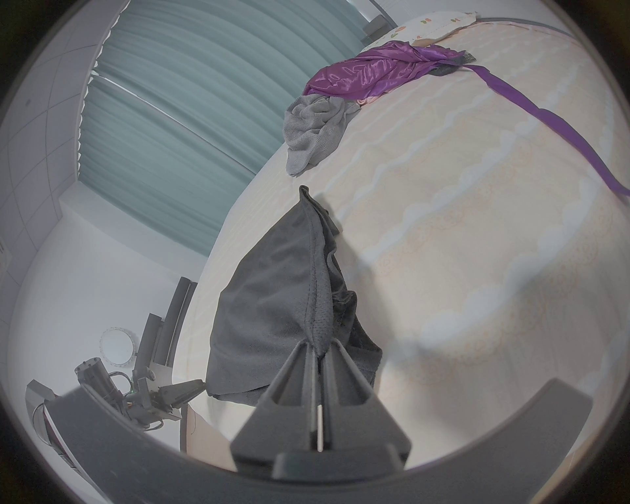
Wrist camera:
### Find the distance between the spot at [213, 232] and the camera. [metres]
2.119 m

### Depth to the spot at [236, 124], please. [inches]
46.9 in

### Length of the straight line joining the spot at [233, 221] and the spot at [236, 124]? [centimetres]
104.9 cm

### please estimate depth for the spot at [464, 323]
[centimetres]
6.8 cm

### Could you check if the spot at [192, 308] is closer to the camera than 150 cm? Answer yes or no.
yes

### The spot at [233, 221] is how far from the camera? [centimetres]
85.3 cm

